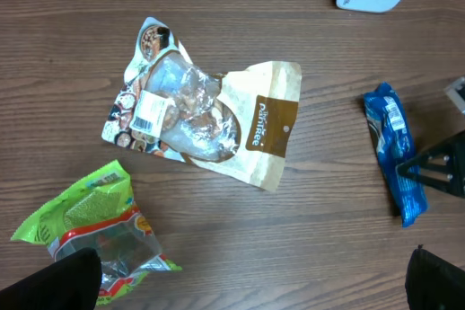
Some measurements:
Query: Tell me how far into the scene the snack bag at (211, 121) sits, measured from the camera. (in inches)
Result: I'd estimate 14.0 inches.
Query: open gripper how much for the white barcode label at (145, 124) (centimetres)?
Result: That'd be about 3.5 centimetres.
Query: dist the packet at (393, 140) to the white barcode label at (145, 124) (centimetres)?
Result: My estimate is 32.1 centimetres.
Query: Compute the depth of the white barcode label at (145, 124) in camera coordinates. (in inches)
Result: It's about 13.6 inches away.
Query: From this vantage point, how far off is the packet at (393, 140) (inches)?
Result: The camera is 15.4 inches from the packet at (393, 140).
